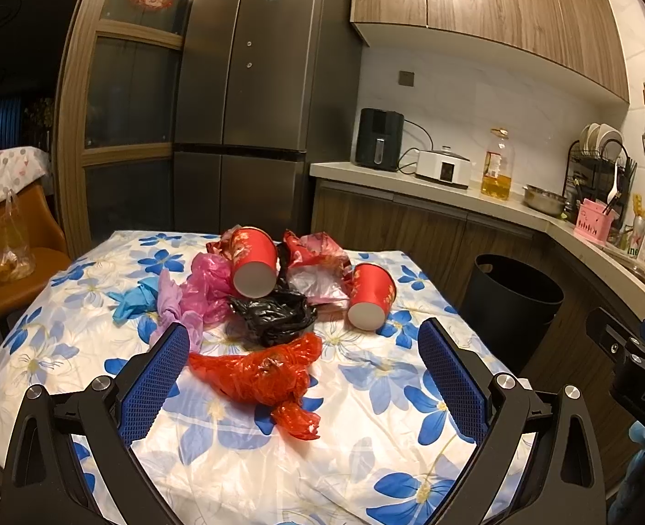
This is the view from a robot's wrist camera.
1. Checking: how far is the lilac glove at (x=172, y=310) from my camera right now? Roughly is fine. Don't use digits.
Twenty-nine centimetres.
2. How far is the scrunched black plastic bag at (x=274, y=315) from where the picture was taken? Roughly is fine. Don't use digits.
Thirty-one centimetres.
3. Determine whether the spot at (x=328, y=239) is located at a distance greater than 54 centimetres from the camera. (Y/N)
N.
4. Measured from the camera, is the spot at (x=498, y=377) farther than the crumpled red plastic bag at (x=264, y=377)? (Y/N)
N.
